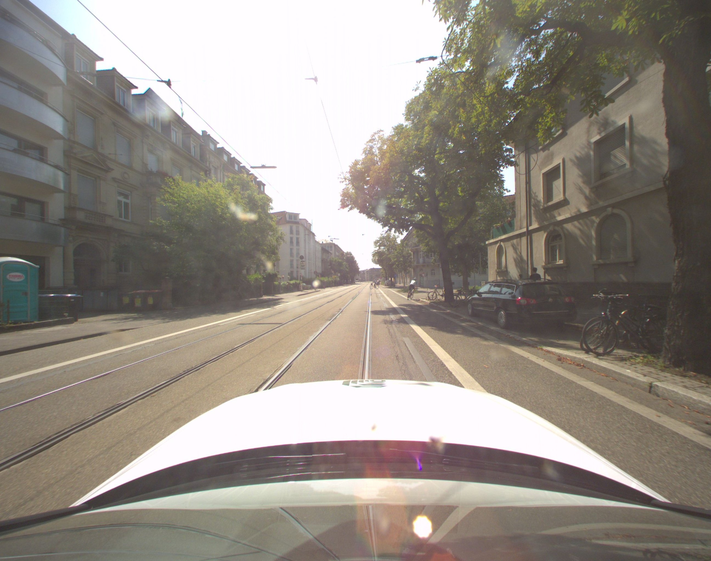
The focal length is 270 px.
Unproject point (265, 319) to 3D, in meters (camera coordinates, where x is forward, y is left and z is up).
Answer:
(11.00, 3.95, -1.65)

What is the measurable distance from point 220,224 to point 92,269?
7.88 metres

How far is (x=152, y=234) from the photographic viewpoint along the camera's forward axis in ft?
65.7

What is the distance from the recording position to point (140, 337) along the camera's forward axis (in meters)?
7.79

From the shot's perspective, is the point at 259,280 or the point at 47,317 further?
the point at 259,280

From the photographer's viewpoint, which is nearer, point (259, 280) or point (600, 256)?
point (600, 256)

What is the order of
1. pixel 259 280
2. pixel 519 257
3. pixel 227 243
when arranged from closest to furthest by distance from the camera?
pixel 519 257 → pixel 227 243 → pixel 259 280

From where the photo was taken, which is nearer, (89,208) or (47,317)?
(47,317)

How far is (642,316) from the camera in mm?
5014

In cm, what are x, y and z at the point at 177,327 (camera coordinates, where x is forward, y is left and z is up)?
(944, 649, -170)

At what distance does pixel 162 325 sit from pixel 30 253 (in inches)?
393

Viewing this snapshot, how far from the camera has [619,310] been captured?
5057 millimetres

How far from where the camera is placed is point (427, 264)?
49629 mm

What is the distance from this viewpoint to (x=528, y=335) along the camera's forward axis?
7036 mm

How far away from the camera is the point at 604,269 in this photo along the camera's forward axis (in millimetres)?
10149

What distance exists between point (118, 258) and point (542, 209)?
23.8 m

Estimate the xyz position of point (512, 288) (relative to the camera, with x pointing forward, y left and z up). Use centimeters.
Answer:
(822, -470, -31)

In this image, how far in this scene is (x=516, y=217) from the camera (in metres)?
16.2

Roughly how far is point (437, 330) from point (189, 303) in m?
16.2

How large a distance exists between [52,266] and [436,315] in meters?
20.0

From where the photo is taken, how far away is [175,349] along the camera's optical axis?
6.03 m

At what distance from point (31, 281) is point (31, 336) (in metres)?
2.86

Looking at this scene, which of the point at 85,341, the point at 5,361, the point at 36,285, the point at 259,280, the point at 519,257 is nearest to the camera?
the point at 5,361
